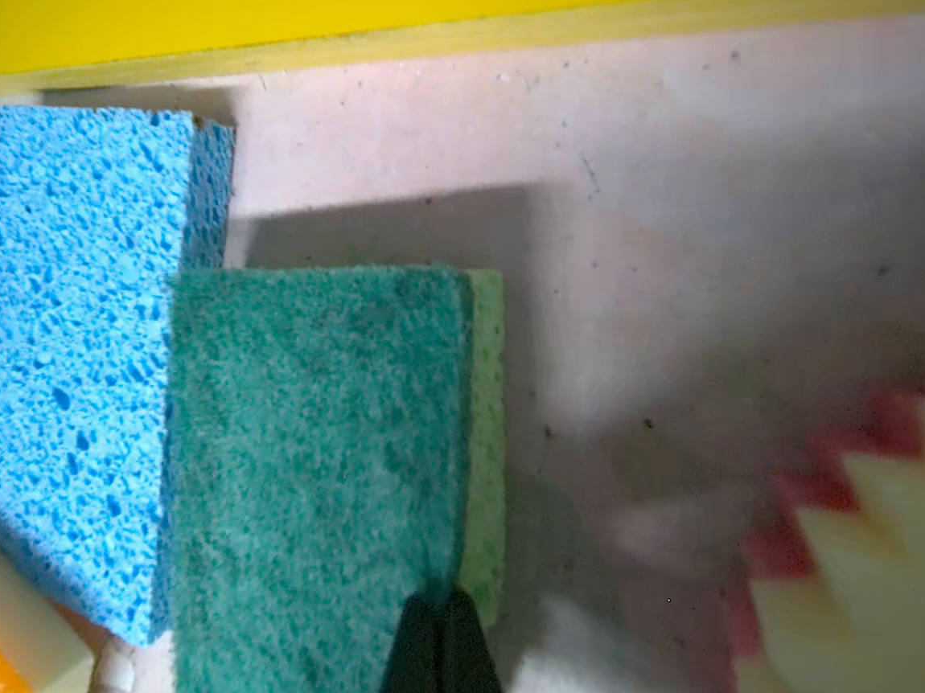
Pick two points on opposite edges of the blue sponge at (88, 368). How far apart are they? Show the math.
True size: about 11.9 cm
Edges: (66, 604), (114, 109)
Apparent size = sqrt((114 - 66)^2 + (604 - 109)^2) = 497 px
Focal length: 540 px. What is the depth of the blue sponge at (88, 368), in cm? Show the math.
Distance = focal length * true size / apparent size = 540 * 11.9 / 497 = 12.9 cm
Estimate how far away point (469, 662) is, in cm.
7.5
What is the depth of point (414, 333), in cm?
8.4
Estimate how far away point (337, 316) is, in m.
0.089
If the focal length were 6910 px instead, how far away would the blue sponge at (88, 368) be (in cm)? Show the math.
Distance = focal length * true size / apparent size = 6910 * 11.9 / 497 = 165.5 cm
